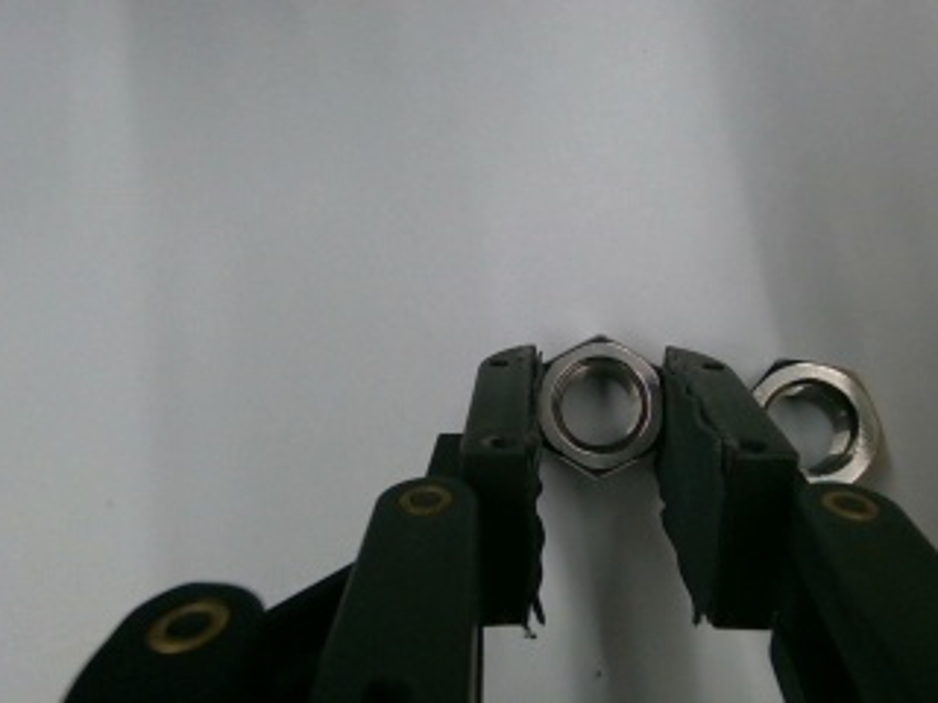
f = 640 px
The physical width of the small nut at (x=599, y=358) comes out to 1.8 cm.
